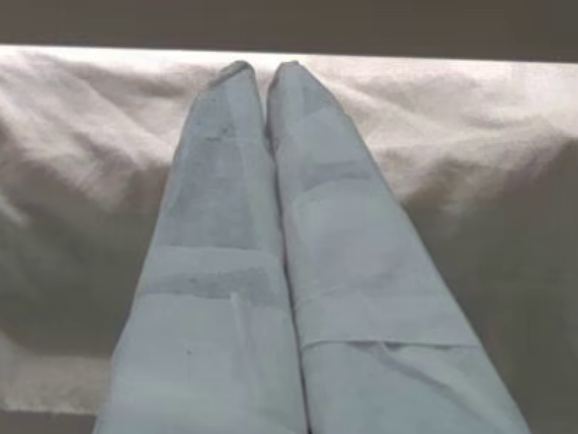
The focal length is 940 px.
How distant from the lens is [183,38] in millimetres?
563

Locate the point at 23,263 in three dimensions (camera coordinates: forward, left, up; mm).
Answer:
(842, 244, -42)

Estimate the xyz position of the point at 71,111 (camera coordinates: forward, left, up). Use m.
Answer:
(0.831, 0.199, 0.095)

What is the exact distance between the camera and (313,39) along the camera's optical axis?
0.565 m

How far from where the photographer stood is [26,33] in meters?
0.560

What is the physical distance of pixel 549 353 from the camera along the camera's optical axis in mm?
861

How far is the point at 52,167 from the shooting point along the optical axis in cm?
81.5

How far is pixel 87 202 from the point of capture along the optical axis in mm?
823

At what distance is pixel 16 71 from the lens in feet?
2.739

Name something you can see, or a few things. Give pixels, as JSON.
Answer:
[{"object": "cloth-covered shelf", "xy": [267, 224]}]

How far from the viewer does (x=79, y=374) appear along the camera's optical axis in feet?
2.823
